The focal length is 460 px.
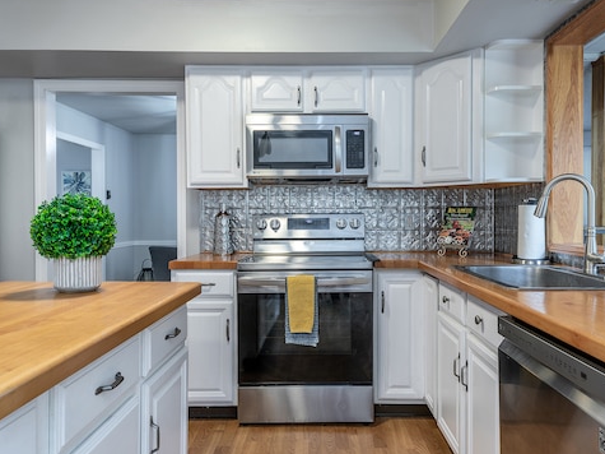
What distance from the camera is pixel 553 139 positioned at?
2305mm

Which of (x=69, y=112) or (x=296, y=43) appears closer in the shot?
(x=296, y=43)

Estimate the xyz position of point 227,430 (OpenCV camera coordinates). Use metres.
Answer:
(-0.40, 1.10, 2.53)

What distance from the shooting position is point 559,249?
7.21 ft

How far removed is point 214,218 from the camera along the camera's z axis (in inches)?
124

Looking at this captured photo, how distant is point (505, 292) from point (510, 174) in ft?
4.13

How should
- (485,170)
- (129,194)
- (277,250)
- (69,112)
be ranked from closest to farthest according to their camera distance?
(485,170) < (277,250) < (69,112) < (129,194)

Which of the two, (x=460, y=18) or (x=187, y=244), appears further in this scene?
(x=187, y=244)

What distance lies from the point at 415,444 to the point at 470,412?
2.08 ft

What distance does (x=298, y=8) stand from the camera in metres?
2.58

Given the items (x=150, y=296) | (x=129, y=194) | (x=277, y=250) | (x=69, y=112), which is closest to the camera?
(x=150, y=296)

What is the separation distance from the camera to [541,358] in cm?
116

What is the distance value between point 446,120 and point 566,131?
624mm

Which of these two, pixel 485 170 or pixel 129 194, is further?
pixel 129 194

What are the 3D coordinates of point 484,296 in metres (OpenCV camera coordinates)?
(0.63, 0.24, 1.55)

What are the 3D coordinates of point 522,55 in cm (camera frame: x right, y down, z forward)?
(121, -94, 244)

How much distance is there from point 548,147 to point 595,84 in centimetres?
87

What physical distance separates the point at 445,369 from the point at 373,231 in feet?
3.69

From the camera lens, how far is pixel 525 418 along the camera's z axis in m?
1.28

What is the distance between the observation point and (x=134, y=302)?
1316 millimetres

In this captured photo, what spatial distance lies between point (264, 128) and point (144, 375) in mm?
1764

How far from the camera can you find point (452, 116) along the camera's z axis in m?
2.56

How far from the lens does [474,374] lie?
1.76 m
